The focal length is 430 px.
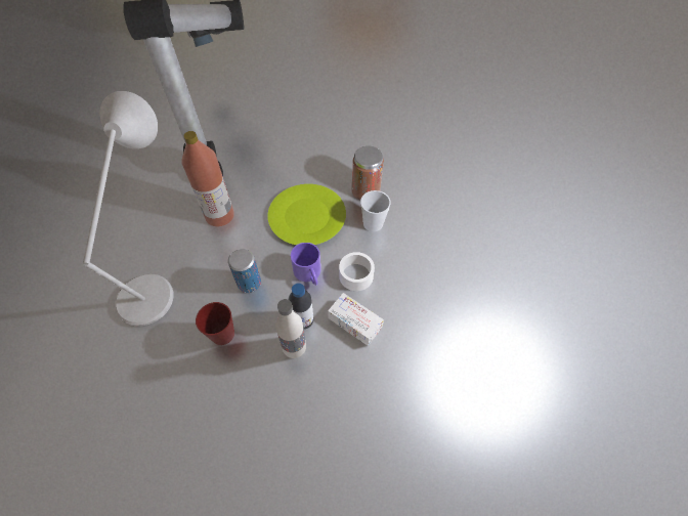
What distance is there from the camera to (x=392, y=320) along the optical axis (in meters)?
1.11

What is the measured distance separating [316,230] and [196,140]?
41.3 centimetres

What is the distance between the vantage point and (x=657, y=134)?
1.49m

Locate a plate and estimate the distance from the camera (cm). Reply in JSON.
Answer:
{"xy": [306, 214], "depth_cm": 129.1}

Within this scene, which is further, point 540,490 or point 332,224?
point 332,224

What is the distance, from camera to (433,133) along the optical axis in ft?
4.88

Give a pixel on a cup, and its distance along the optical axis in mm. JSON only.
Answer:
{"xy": [216, 321], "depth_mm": 1084}

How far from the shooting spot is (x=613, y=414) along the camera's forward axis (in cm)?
100.2

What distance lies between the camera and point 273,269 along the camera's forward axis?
119.1 centimetres

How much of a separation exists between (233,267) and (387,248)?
437mm

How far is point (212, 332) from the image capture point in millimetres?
1085

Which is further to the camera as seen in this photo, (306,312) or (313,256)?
(313,256)

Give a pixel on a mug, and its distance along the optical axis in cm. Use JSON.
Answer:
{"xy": [306, 258], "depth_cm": 120.8}

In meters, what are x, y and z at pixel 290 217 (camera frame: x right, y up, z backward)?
(-0.162, 0.121, -1.284)

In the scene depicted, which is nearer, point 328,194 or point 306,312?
point 306,312

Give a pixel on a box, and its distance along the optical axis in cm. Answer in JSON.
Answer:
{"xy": [355, 318], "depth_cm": 106.7}

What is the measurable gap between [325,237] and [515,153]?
2.316 feet

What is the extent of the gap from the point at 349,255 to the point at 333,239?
109mm

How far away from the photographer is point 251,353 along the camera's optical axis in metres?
1.06

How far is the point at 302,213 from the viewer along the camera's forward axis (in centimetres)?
129.3

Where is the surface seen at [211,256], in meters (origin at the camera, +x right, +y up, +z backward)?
(-0.378, 0.005, -1.212)
